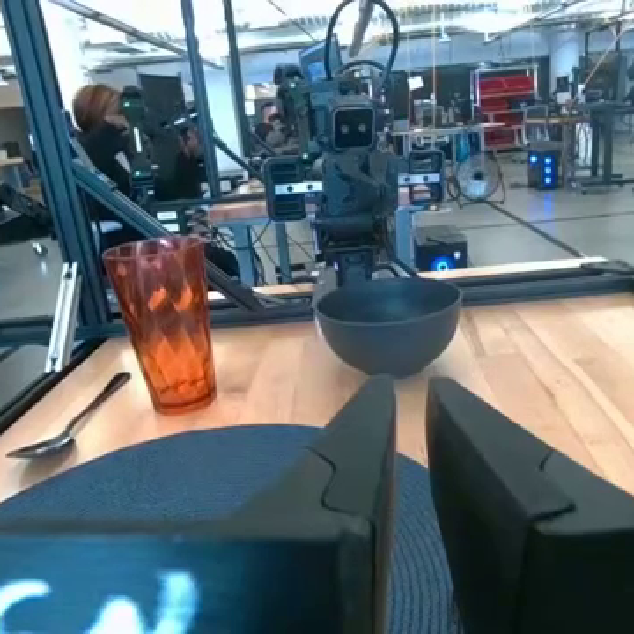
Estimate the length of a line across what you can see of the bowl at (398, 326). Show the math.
Real size ≈ 12.9 cm
Endpoints: (321, 327), (455, 327)
Apparent size = 455 - 321 = 134 px
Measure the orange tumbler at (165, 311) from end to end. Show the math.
Real size ≈ 17.1 cm
Endpoints: (151, 241), (185, 411)
Apparent size = √((185 - 151)² + (411 - 241)²) = 173 px
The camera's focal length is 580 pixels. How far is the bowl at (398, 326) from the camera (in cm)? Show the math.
Depth = focal length × real size / apparent size = 580 × 12.9 / 134 = 55.8 cm
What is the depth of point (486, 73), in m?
4.134
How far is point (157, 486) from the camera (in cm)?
44.0
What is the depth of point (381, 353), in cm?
54.2
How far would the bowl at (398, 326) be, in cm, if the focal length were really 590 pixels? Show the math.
Depth = focal length × real size / apparent size = 590 × 12.9 / 134 = 56.8 cm
